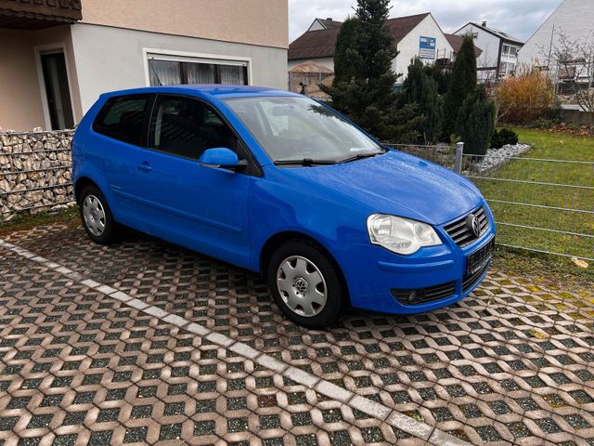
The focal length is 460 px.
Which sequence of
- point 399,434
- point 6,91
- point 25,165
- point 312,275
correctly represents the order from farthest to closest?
point 6,91 → point 25,165 → point 312,275 → point 399,434

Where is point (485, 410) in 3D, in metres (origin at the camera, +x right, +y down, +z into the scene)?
(1.11, 1.10, 2.72)

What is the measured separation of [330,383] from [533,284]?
8.40ft

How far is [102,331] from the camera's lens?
11.7 ft

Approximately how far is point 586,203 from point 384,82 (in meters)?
4.82

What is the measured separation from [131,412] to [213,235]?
167 cm

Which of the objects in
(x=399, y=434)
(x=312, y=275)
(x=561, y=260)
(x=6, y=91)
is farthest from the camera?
(x=6, y=91)

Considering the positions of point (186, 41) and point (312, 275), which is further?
point (186, 41)

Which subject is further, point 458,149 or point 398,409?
point 458,149

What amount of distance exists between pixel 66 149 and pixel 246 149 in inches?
182

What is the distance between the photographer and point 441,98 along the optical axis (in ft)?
40.7

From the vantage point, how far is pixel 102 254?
5.20 metres

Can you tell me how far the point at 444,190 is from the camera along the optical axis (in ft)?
11.8

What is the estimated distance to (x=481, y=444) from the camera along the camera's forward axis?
2.47 meters

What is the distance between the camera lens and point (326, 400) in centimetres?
280

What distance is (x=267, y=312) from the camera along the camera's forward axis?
12.6 ft

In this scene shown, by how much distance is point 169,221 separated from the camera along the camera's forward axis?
4367 millimetres

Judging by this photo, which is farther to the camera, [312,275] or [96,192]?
[96,192]

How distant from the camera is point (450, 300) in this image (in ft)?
10.9

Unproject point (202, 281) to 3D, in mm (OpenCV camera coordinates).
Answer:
(-902, 556, 4438)

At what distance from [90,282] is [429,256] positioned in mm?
3202

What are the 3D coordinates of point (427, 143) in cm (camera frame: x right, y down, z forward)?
(309, -188, 1098)

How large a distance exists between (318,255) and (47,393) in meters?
1.92
